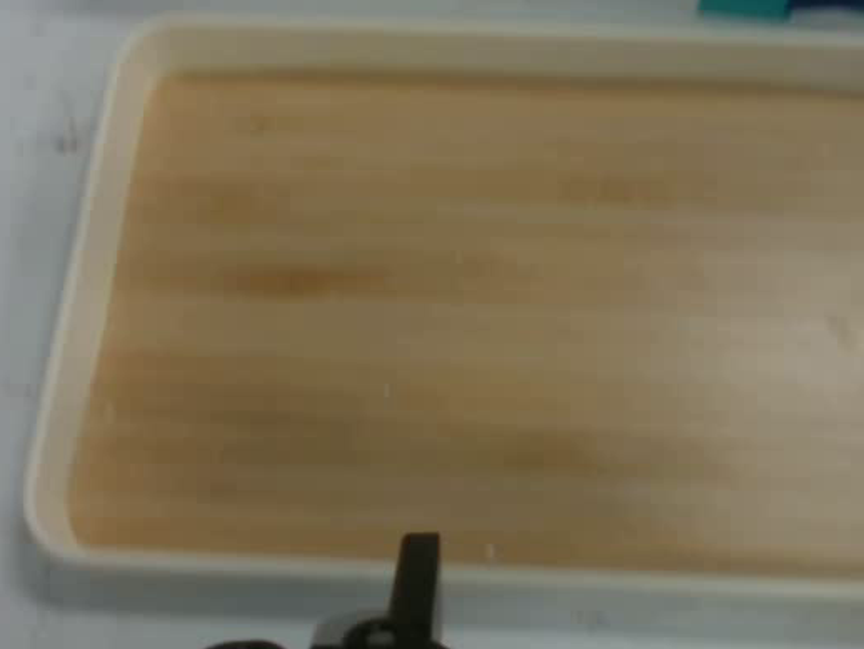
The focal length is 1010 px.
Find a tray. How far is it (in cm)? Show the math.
Location: (74, 401)
Opposite edges: (523, 596), (531, 30)
Size in the image = √((531 − 523)² + (596 − 30)²) = 566 px
Physical size ≈ 19.4 cm
Depth = focal length × physical size ÷ size in the image = 1010 × 19.4 ÷ 566 = 34.6 cm
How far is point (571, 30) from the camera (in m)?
0.354
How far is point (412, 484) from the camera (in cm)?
31.4
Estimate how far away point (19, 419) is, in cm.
32.4
